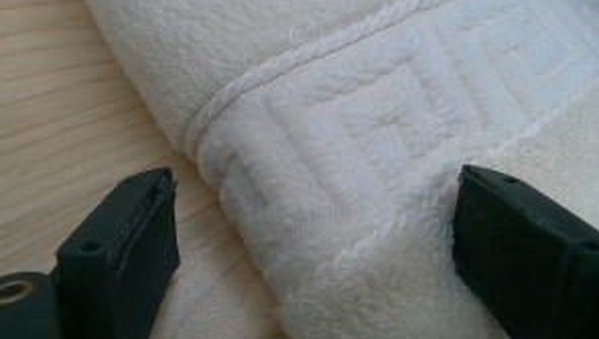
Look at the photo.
How far does pixel (x=435, y=189) lie from the point of view of this shot? Roughly is fine. Tell me briefly.
=> 9cm.
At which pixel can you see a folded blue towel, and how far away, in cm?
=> I can't find the folded blue towel in this picture.
i need the depth for pixel (x=120, y=199)
Roughly is fine. Tell me briefly.
=> Estimated at 8cm.
